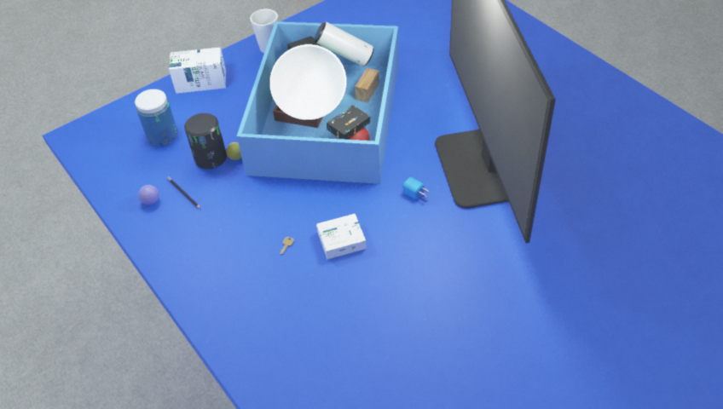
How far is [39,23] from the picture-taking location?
12.206 feet

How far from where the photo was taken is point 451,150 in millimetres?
1735

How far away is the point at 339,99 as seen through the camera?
5.589 feet

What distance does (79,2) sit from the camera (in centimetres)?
382.1

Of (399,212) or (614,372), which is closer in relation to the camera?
(614,372)

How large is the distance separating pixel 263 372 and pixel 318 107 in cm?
62.5

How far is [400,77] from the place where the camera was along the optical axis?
6.310ft

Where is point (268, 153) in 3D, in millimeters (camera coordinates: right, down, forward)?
(-199, -108, 1668)

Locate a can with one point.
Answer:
(205, 141)

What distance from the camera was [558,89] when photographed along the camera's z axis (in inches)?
73.36

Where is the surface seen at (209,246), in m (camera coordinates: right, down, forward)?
(-0.312, 0.087, 1.603)

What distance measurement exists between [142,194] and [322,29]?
54.7 centimetres

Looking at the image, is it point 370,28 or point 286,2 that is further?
point 286,2

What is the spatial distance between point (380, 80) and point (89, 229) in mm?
1460

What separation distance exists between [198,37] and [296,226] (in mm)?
2204

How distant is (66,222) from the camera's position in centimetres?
288.4

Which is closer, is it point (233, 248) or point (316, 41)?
point (233, 248)

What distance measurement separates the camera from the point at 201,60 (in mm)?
1881
